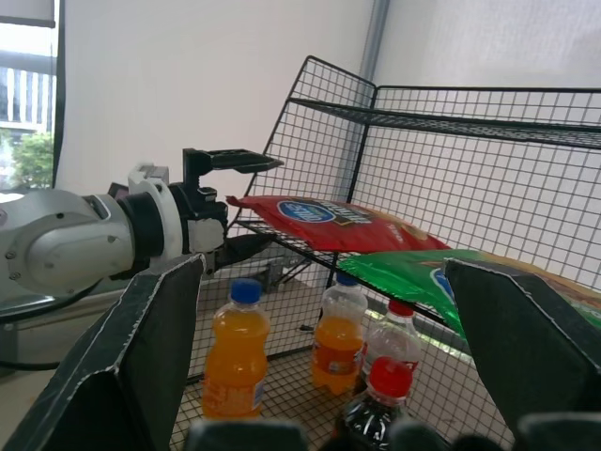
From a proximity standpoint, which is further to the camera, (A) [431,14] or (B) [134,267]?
(A) [431,14]

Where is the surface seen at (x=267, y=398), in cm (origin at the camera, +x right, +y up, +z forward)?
(-3.3, -19.4, 41.5)

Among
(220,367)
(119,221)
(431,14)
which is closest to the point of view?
(119,221)

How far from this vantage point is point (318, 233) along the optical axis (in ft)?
0.972

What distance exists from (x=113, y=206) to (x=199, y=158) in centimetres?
7.4

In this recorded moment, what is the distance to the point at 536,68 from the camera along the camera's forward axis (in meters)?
0.660

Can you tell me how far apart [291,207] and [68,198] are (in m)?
0.175

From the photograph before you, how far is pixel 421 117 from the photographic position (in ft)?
0.986

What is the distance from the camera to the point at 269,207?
0.326 metres

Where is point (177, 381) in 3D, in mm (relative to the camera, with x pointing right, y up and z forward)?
(-25, -33, 78)

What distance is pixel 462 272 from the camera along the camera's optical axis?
9.4 cm

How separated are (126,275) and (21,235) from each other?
0.242 feet

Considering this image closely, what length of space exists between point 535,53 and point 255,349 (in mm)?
702

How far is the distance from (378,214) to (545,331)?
31.2 cm

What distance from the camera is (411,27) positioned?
809 mm

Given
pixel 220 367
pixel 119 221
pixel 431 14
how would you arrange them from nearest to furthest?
pixel 119 221
pixel 220 367
pixel 431 14

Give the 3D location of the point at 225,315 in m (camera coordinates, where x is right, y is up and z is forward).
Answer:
(-0.068, -0.086, 0.356)

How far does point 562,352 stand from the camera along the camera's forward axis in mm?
62

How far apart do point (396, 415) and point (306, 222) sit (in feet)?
0.577

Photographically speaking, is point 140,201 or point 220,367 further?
point 220,367

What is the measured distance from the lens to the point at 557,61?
0.637 m

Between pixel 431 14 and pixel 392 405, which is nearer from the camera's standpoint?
pixel 392 405

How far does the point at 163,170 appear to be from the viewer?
299 mm
